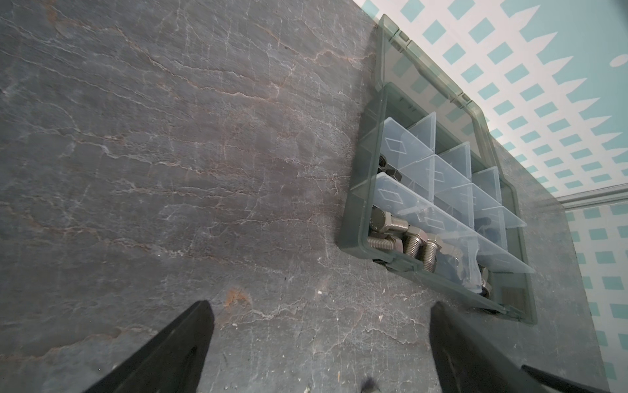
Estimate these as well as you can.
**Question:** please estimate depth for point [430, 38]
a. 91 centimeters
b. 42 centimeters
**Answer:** b

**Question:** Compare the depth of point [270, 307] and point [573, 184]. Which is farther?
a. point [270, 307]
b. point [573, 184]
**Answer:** b

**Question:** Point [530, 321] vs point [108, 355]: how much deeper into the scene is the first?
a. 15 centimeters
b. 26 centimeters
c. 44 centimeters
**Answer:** a

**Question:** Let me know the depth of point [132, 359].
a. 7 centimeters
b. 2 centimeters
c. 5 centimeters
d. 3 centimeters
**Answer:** a

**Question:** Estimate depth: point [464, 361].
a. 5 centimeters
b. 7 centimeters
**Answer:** b

